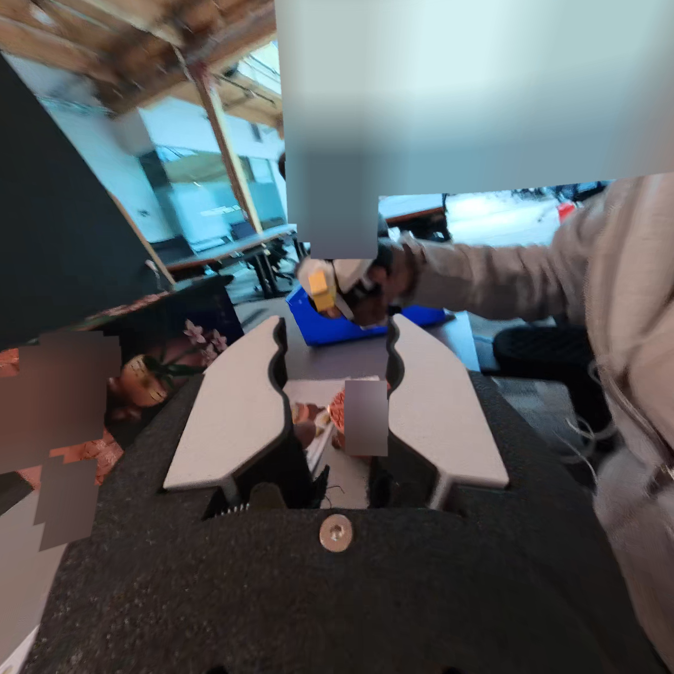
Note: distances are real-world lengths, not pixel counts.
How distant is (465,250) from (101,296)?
49.7 cm

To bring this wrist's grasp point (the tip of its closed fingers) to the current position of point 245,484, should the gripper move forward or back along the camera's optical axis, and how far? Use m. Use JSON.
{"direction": "back", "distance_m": 0.079}

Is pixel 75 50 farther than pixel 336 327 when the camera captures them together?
Yes

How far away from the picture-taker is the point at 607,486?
9.64 inches

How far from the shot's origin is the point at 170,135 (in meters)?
4.57

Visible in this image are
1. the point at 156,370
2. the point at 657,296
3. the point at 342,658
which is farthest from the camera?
the point at 156,370

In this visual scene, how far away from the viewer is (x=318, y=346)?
574 mm

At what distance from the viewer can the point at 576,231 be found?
0.30m

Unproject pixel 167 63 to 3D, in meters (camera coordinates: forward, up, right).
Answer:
(3.814, 3.695, -2.284)

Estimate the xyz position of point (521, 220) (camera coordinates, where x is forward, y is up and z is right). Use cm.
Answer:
(401.4, 165.2, 261.9)

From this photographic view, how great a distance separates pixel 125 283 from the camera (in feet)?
1.46

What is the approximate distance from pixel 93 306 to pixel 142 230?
537.1 centimetres

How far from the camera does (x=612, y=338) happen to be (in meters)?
0.21

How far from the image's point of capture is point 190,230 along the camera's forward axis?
16.207ft

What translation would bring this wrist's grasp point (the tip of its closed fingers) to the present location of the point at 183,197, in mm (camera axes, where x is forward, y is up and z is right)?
(4719, 2397, -2642)

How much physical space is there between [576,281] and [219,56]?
17.016ft

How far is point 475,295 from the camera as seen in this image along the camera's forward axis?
0.32 metres

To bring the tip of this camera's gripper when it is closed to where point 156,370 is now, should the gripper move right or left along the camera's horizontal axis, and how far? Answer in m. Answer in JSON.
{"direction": "left", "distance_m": 0.219}

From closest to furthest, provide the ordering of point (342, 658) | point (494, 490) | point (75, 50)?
1. point (342, 658)
2. point (494, 490)
3. point (75, 50)

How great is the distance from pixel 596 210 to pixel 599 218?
0.02 m

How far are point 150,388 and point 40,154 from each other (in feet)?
1.25

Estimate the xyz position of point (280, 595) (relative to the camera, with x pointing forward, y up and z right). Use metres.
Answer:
(0.043, -0.039, -0.009)

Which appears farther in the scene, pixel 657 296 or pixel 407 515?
pixel 657 296

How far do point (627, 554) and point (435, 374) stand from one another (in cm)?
25.8

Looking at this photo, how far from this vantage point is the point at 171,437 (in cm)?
7.2

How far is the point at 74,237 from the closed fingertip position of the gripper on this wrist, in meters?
0.47

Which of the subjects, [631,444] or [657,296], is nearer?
[657,296]
